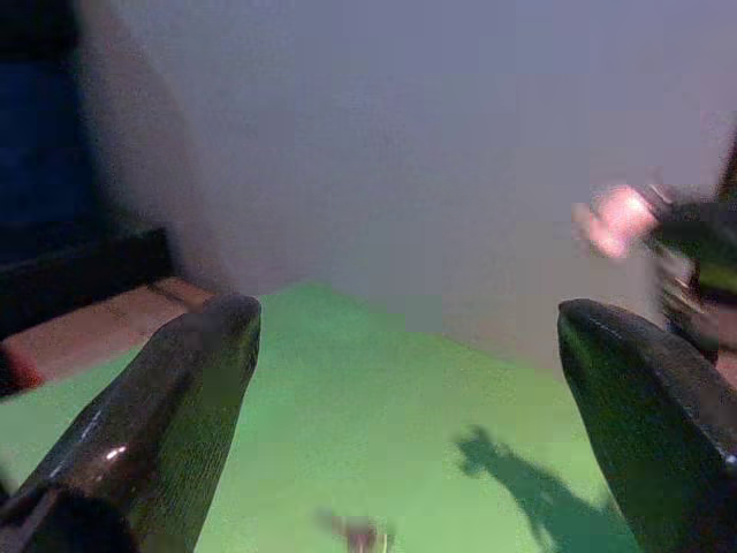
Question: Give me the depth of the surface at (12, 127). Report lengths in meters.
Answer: Its depth is about 0.820 meters.

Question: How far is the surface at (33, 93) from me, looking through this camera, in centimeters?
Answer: It's about 82.4 centimeters away.

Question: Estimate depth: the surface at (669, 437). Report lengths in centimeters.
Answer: Close to 6.6 centimeters.

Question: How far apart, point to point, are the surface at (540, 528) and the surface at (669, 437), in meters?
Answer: Close to 0.355 meters.

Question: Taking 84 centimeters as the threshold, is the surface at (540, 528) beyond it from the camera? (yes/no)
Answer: no

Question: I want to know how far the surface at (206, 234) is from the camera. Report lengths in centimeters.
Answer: I'd say 89.9 centimeters.

